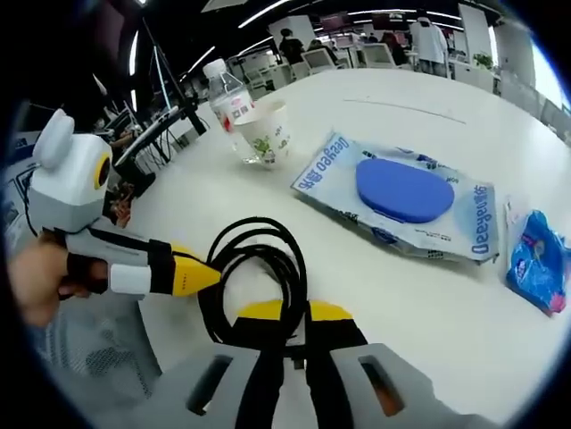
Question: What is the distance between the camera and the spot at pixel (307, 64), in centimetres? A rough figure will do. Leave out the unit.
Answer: 215

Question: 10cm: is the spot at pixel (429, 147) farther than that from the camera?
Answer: Yes.

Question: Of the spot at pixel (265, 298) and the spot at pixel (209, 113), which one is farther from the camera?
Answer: spot at pixel (209, 113)

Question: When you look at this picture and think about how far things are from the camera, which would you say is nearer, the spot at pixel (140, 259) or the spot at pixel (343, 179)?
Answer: spot at pixel (140, 259)

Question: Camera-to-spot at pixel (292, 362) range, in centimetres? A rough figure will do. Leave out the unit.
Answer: 11

